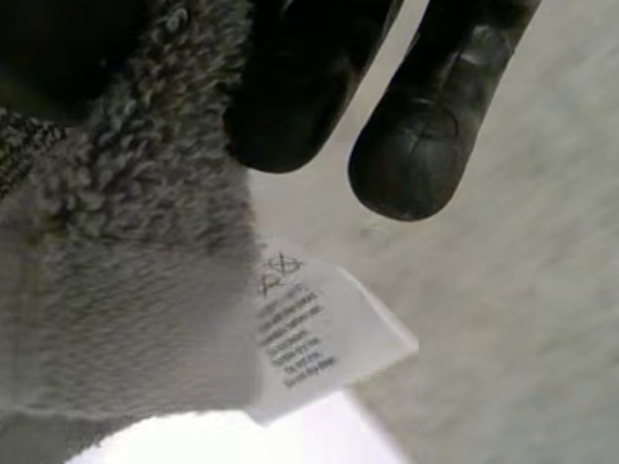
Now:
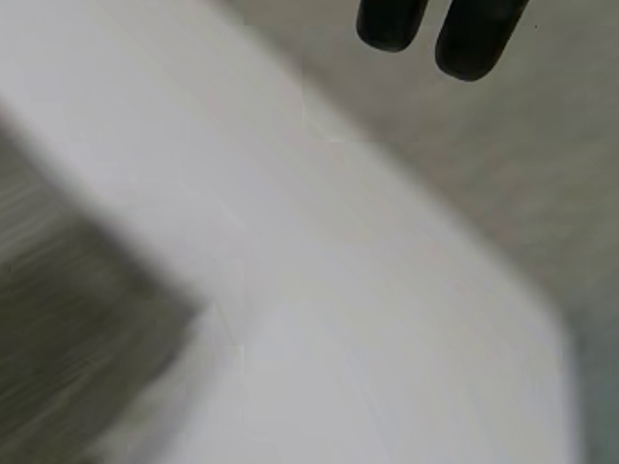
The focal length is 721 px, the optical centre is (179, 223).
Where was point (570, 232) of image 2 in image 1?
[450, 414]
